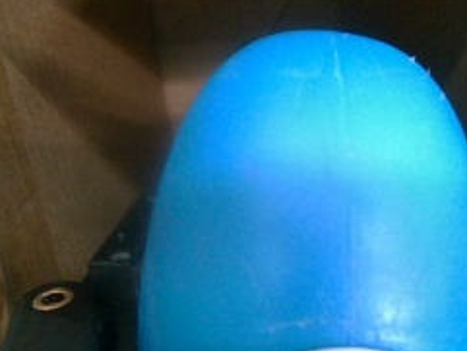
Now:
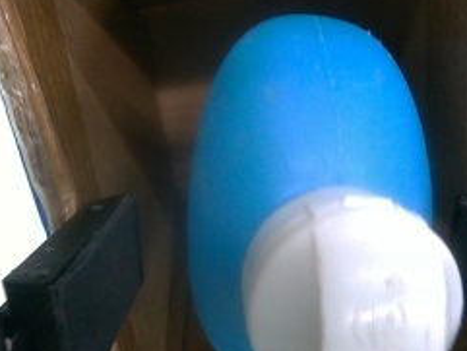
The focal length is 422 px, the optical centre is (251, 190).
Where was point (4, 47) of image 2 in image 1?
out of view
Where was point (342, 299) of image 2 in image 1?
out of view
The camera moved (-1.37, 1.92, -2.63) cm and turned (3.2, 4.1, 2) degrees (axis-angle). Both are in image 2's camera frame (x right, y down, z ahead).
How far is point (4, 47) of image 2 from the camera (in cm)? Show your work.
Same point in image 1: out of view, so can't triangulate
Estimated depth ~ 9.1 cm
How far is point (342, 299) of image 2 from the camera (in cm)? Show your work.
Same point in image 1: out of view, so can't triangulate
Estimated depth ~ 6.1 cm
